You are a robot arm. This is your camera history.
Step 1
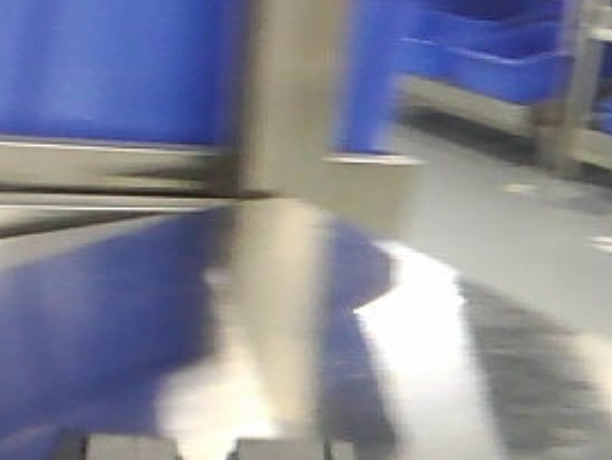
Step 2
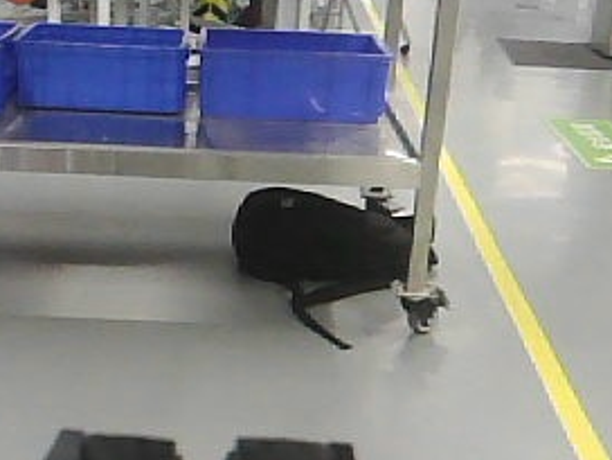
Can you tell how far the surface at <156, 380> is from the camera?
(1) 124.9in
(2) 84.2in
(2)
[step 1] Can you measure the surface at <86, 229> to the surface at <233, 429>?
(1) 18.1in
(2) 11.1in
(2)
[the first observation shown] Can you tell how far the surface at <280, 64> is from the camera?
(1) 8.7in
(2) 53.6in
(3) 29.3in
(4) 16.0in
(3)
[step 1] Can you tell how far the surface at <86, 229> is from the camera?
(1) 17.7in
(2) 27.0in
(2)
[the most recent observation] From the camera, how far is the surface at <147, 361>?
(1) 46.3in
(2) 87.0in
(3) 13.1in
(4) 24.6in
(2)
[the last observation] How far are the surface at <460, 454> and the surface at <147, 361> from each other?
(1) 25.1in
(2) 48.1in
(1)
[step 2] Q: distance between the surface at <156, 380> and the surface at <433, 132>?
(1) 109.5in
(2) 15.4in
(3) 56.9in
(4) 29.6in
(4)
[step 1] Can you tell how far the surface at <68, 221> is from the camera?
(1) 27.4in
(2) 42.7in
(1)
